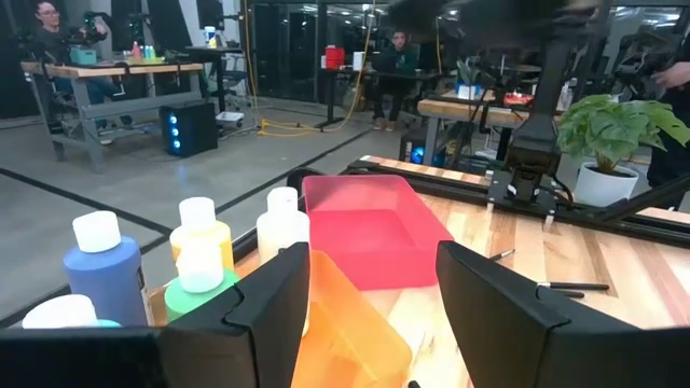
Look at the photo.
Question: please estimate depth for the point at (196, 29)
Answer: I'd estimate 3.78 m.

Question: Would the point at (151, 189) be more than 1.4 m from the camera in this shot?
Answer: yes

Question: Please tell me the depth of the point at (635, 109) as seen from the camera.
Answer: The depth is 0.60 m.

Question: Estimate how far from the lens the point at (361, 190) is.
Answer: Its depth is about 0.66 m.

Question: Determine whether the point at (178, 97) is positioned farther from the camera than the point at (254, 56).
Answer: no

